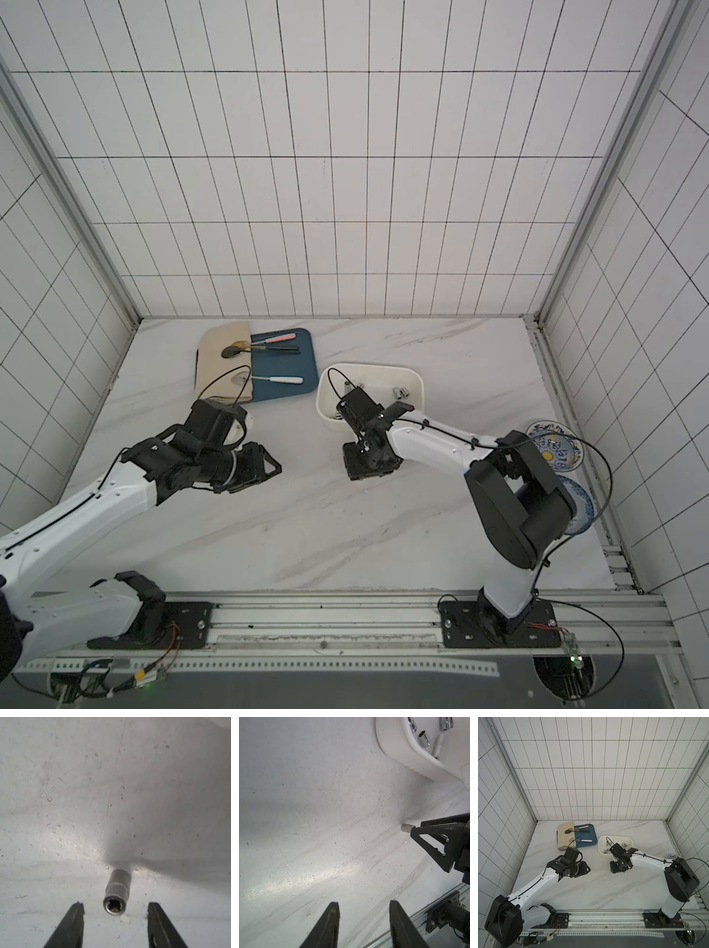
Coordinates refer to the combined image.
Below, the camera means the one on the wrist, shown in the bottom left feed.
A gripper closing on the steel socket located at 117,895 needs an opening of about 0.6 inches.
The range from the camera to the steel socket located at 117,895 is 3.9 inches.
